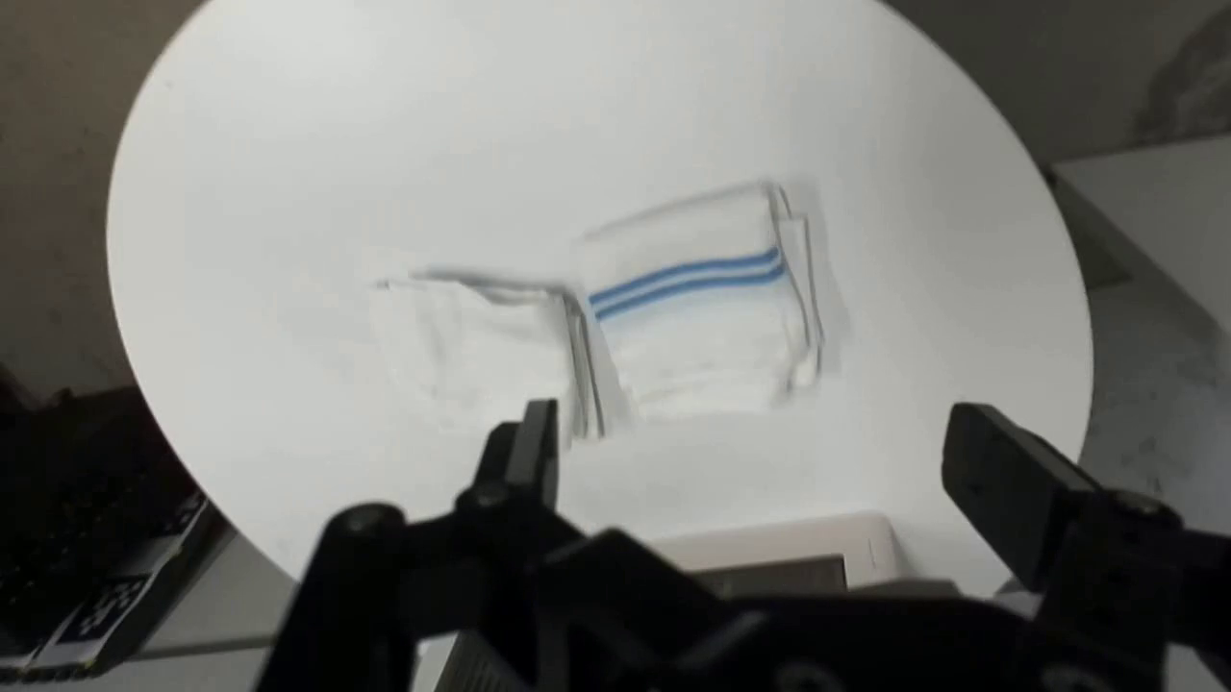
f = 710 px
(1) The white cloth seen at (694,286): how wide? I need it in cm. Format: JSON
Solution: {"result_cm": 16.5}
